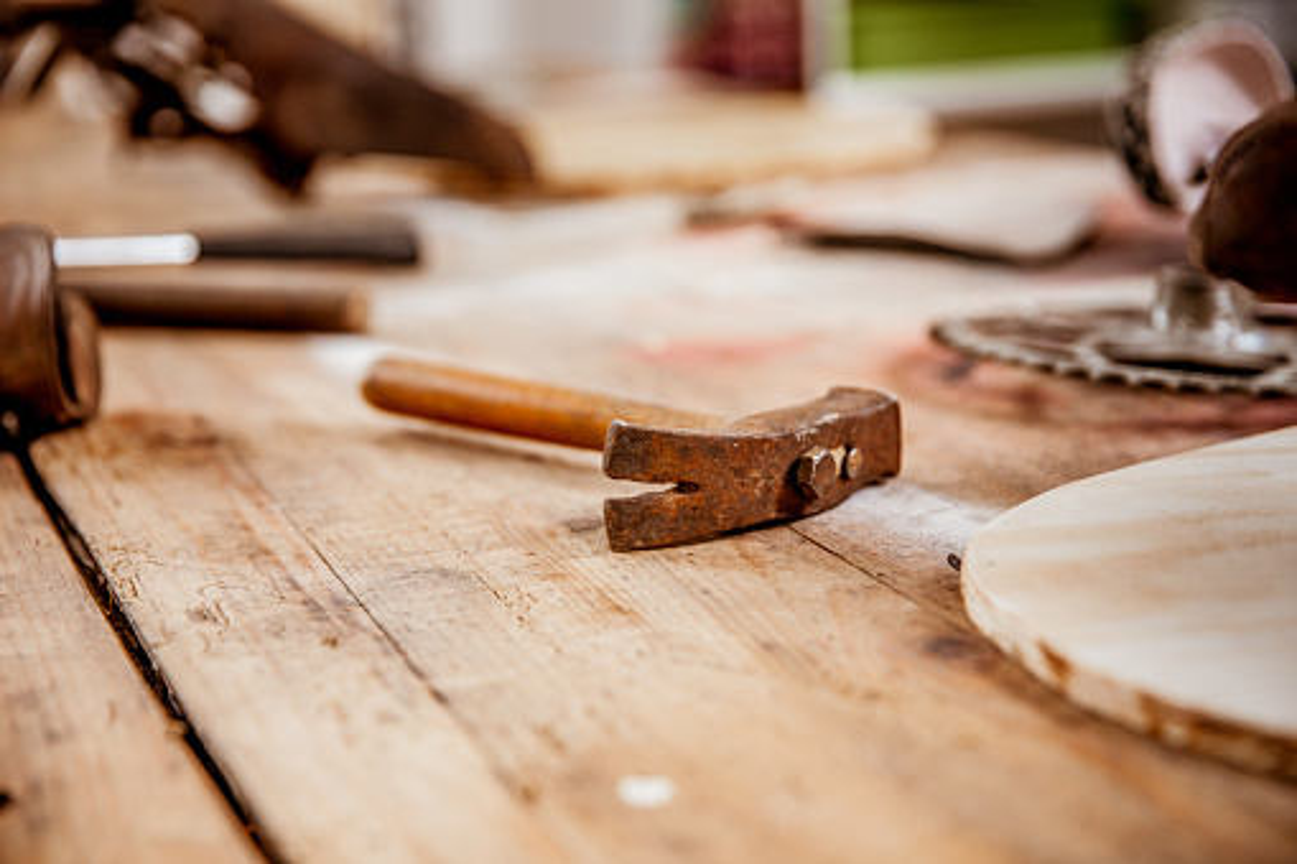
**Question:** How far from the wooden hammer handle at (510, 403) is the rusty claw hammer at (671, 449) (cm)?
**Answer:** about 12.9 centimetres

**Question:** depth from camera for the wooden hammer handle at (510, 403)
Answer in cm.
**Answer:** about 86.5 centimetres

